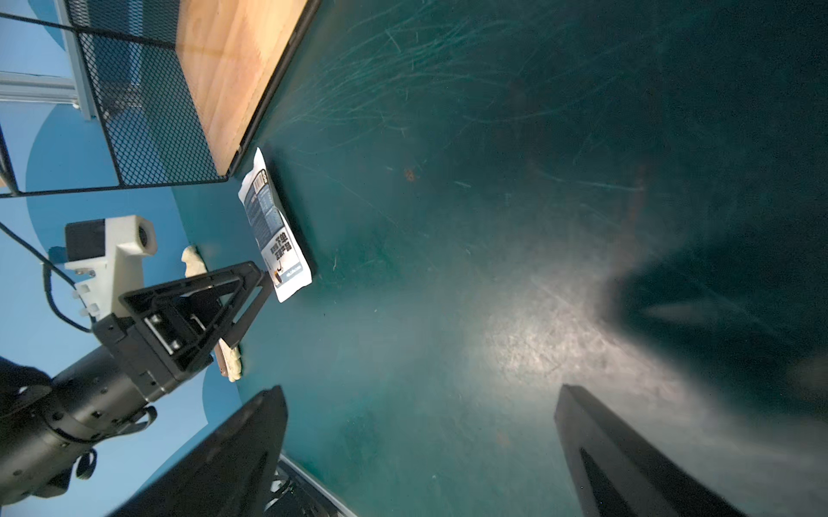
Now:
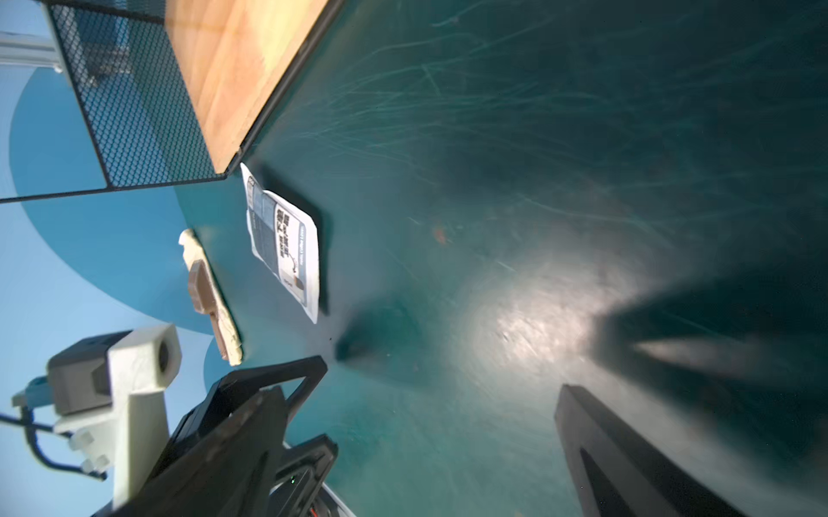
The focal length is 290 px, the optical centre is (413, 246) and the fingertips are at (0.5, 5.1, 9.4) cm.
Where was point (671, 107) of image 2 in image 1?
[557, 14]
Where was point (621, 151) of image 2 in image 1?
[531, 59]
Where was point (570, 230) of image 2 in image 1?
[506, 135]
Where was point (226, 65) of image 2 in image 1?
[228, 68]
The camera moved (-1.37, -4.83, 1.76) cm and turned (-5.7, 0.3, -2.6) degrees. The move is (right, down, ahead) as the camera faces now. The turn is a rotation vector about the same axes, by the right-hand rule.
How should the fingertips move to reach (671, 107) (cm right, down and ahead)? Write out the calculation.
In image 1: (557, 14)
Lens distortion: small, but non-square pixels can throw off triangulation
Estimated depth ≈ 7.5 cm
Right of the camera ≈ 6.7 cm
Down from the camera ≈ -3.4 cm
From the fingertips = (right, down, depth) − fingertips = (6.7, -3.4, 7.5) − (0.5, 5.1, 9.4) = (6.2, -8.5, -1.9) cm
Between the fingers? no
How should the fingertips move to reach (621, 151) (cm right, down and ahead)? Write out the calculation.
In image 1: (531, 59)
Lens distortion: small, but non-square pixels can throw off triangulation
Estimated depth ≈ 8.5 cm
Right of the camera ≈ 6.1 cm
Down from the camera ≈ -2.6 cm
From the fingertips = (right, down, depth) − fingertips = (6.1, -2.6, 8.5) − (0.5, 5.1, 9.4) = (5.6, -7.7, -0.9) cm
Between the fingers? no
